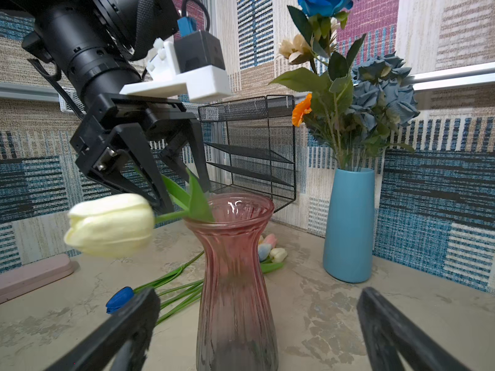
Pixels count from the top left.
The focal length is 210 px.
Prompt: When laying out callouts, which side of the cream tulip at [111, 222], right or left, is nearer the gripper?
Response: Right.

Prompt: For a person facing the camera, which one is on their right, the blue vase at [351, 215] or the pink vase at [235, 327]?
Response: The pink vase.

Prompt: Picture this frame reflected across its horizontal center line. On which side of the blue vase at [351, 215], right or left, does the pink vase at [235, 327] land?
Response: Left.

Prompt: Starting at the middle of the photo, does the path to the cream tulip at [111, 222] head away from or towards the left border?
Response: Towards.

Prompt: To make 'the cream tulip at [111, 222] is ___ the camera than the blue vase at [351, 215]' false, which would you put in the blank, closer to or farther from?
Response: Farther from.

